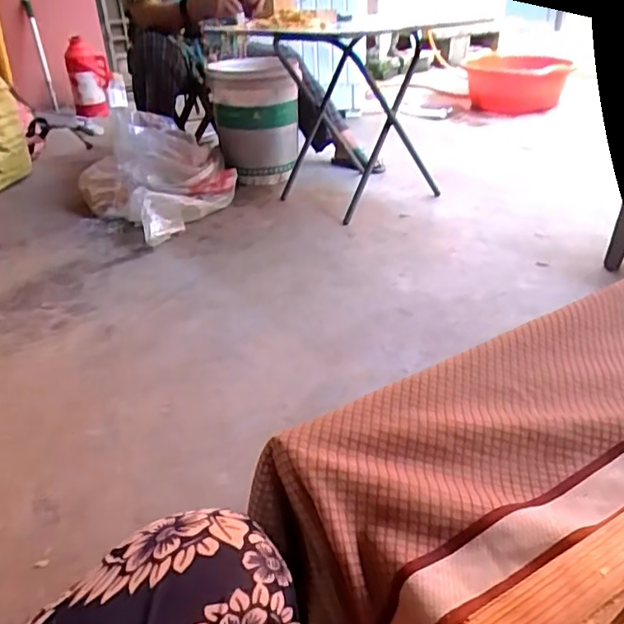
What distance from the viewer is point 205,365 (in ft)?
3.518

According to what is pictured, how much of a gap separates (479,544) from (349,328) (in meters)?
0.817

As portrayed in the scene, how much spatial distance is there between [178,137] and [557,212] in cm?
113.7

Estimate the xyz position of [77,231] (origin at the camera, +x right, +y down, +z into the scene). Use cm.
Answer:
(-67.2, -23.0, 167.1)

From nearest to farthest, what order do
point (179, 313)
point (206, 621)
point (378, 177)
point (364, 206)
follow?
point (206, 621)
point (179, 313)
point (364, 206)
point (378, 177)

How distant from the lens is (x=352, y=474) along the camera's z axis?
1.050ft

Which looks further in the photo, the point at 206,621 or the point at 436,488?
the point at 436,488

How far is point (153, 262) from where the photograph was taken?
4.874 ft

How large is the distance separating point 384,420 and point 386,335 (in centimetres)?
72.6

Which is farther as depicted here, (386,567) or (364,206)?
(364,206)

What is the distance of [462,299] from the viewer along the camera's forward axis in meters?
1.225

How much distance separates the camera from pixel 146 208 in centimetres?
158.6

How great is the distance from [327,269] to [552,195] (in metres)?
0.861

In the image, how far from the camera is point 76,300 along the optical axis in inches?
54.13

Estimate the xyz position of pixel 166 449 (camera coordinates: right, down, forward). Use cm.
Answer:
(-21.8, 20.5, 87.4)

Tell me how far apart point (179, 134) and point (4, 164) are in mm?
687

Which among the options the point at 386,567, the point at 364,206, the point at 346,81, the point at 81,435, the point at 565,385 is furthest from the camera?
the point at 346,81

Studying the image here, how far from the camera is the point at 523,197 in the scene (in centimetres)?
179.6

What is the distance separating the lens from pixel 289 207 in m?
1.716

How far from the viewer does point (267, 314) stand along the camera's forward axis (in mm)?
1223

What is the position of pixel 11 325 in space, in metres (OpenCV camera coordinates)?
(-0.654, 0.030, 1.267)

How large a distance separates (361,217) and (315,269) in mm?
329

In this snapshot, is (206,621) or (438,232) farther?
(438,232)
